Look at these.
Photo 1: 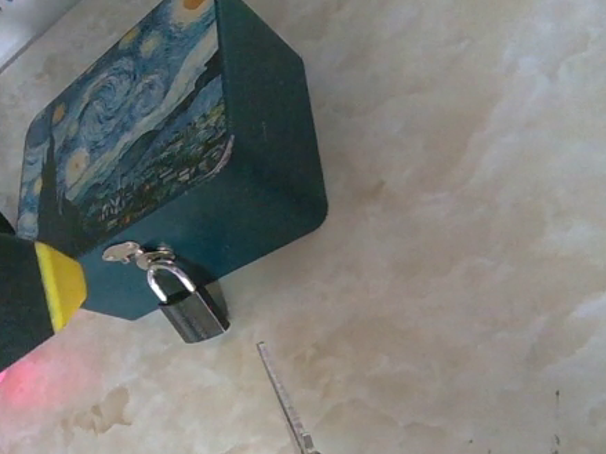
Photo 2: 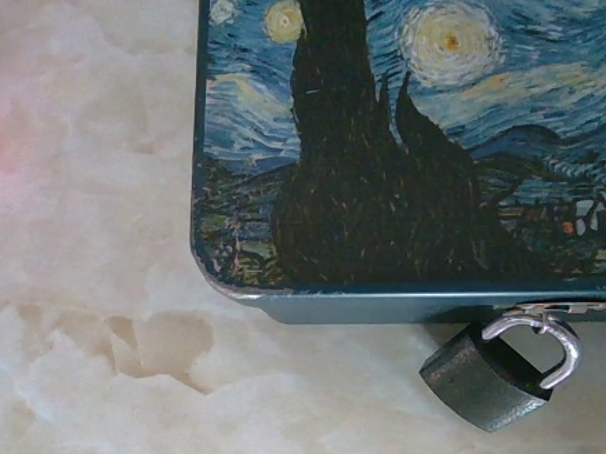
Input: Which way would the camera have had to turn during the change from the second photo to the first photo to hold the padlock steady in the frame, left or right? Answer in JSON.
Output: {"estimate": "left"}
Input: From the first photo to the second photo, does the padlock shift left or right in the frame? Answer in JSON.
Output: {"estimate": "right"}
